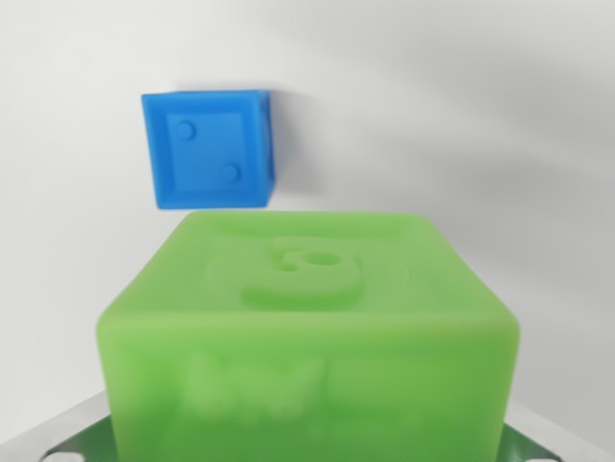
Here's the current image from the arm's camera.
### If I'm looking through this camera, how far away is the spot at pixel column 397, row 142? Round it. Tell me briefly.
Looks like 11 inches.

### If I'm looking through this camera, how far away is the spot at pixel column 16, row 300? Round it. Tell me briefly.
Looks like 12 inches.

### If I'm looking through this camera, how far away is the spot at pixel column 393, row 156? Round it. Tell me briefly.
Looks like 11 inches.

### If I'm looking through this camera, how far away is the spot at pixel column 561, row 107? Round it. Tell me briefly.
Looks like 11 inches.

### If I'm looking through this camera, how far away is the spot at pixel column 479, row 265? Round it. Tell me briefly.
Looks like 12 inches.

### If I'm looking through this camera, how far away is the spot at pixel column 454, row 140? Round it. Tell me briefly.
Looks like 11 inches.

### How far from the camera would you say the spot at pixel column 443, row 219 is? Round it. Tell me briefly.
Maybe 11 inches.

